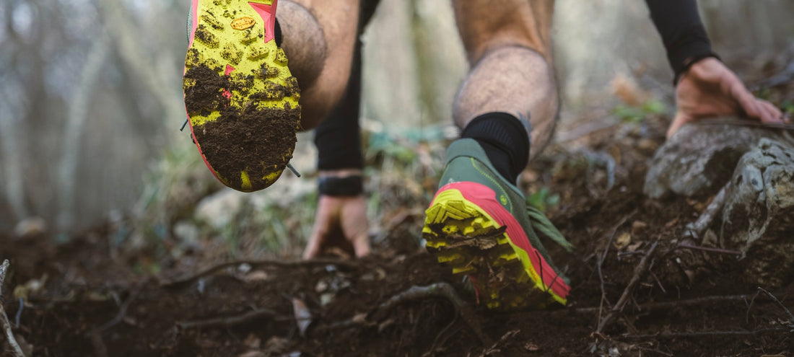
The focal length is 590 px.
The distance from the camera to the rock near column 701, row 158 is 866mm.
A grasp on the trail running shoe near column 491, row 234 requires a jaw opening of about 109mm.
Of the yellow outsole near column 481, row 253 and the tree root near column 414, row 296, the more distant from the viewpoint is the tree root.
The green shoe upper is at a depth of 670mm.
